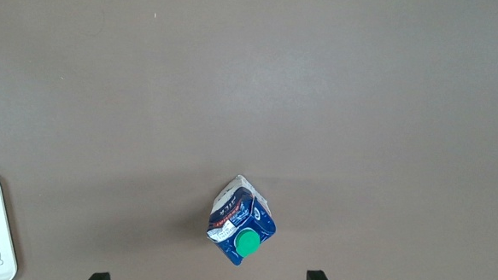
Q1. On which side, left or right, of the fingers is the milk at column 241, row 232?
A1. Relative to the end effector, the milk at column 241, row 232 falls on the right.

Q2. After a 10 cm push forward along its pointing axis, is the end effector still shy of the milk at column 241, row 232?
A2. yes

